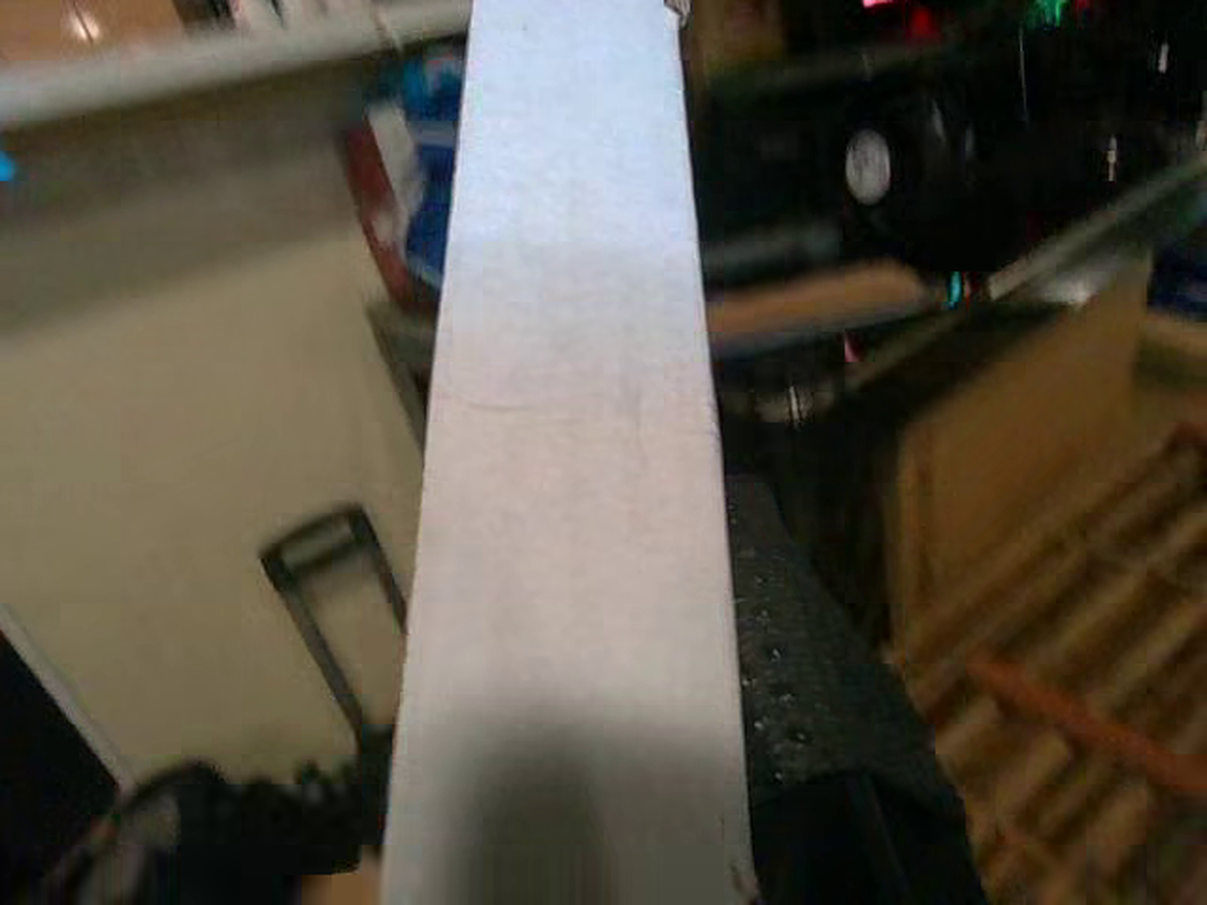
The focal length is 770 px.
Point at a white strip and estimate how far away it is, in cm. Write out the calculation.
Position in the image: (572, 772)
Endpoints: (429, 452), (717, 452)
Span in pixels = 717 - 429 = 288 px
True span: about 2.3 cm
Depth = focal length * true span / span in pixels = 770 * 2.3 / 288 = 6.1 cm
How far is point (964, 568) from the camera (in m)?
0.645
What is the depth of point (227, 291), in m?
0.879
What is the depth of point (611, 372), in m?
0.064
